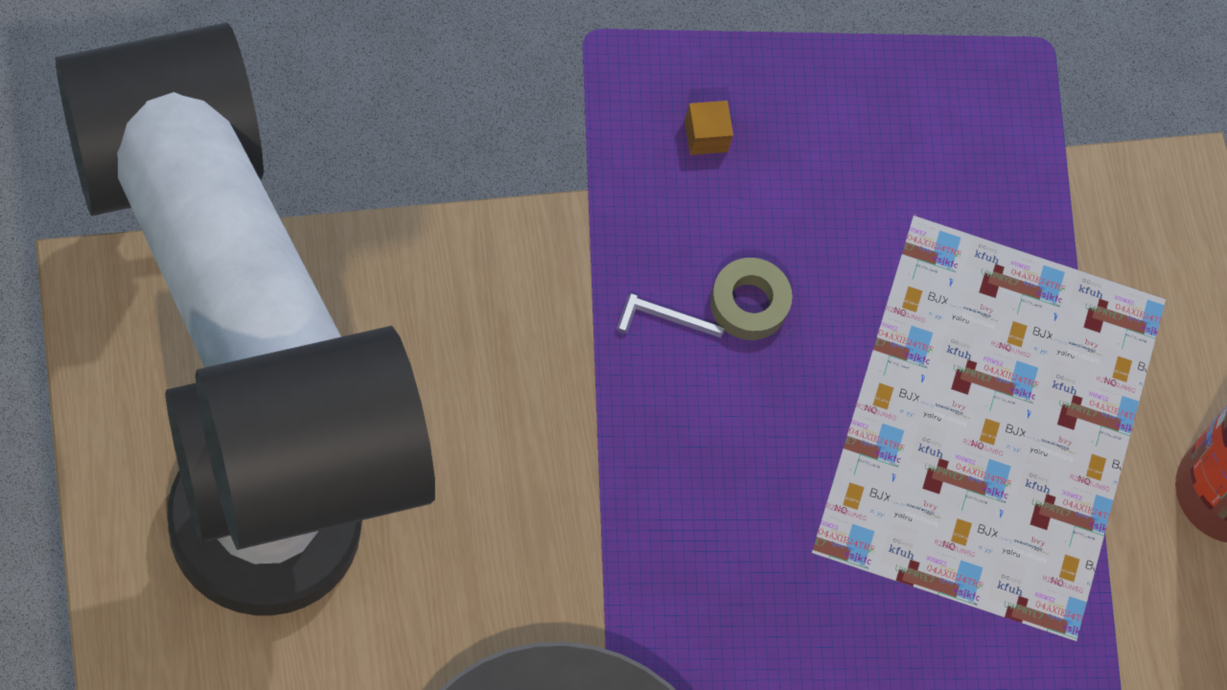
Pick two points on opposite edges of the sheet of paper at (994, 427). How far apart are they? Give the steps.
Actual size: about 20.9 cm
Edge pixels: (862, 388), (1121, 466)
Size in pixels = sqrt((1121 - 862)^2 + (466 - 388)^2) = 270 px
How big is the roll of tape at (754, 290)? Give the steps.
Actual size: about 6.5 cm
Edge pixels: (732, 335), (768, 263)
Size in pixels = sqrt((768 - 732)^2 + (335 - 263)^2) = 80 px
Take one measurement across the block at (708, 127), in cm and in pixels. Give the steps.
Actual size: about 3.9 cm
Edge pixels: (707, 103), (710, 152)
Size in pixels = sqrt((710 - 707)^2 + (152 - 103)^2) = 49 px
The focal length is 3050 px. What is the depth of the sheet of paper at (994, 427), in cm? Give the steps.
Depth = focal length * actual size / size in pixels = 3050 * 20.9 / 270 = 236.1 cm
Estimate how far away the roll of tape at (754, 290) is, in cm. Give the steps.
Depth = focal length * actual size / size in pixels = 3050 * 6.5 / 80 = 247.8 cm
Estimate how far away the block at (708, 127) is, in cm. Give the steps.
Depth = focal length * actual size / size in pixels = 3050 * 3.9 / 49 = 242.8 cm
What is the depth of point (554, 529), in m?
2.284
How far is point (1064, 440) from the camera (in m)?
2.356
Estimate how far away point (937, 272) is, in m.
2.397
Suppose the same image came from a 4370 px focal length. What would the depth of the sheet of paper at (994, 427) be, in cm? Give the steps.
Depth = focal length * actual size / size in pixels = 4370 * 20.9 / 270 = 338.3 cm
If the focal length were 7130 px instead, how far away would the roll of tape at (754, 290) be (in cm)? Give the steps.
Depth = focal length * actual size / size in pixels = 7130 * 6.5 / 80 = 579.3 cm
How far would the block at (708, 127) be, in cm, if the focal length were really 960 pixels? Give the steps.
Depth = focal length * actual size / size in pixels = 960 * 3.9 / 49 = 76.4 cm
